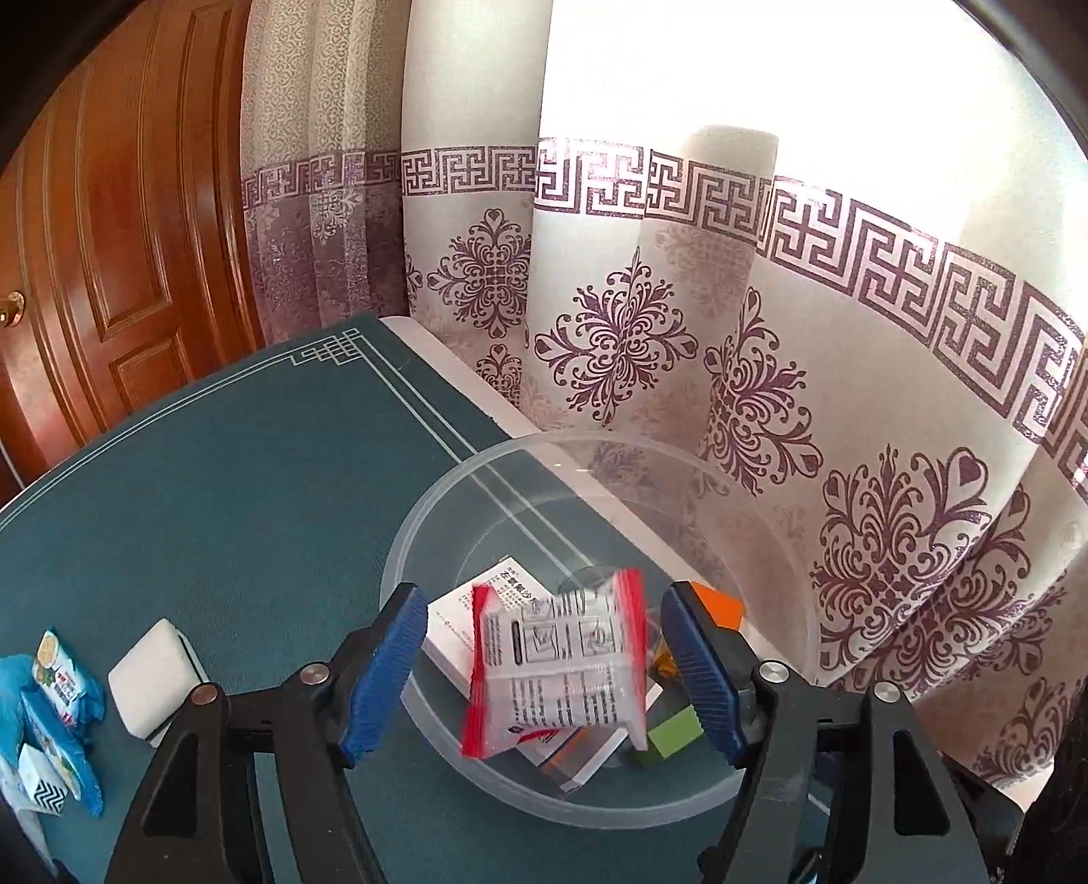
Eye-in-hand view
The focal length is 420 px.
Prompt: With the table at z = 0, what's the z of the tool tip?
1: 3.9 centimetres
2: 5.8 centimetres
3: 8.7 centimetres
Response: 3

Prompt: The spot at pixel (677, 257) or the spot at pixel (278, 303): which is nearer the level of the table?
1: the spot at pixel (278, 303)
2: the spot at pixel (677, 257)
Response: 1

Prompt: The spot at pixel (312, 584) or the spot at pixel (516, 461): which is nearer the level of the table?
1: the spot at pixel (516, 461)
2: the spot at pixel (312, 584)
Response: 2

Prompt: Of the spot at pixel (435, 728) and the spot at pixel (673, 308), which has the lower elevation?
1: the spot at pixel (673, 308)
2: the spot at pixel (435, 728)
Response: 2

